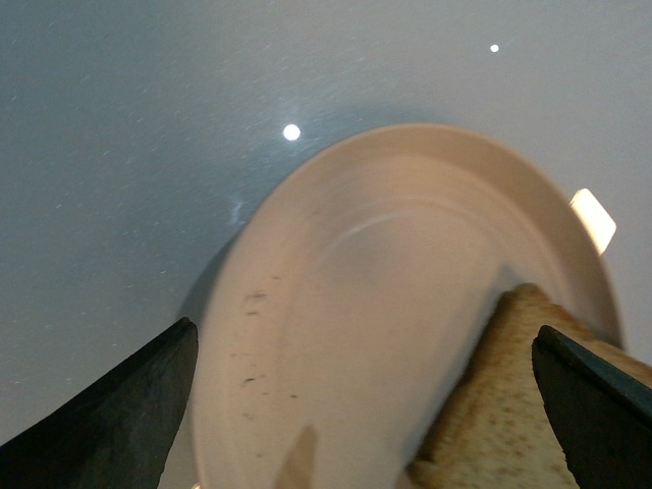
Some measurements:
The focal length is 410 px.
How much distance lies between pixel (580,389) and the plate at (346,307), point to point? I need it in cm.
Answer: 10.9 cm.
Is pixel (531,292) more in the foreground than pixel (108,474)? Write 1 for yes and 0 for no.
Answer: 0
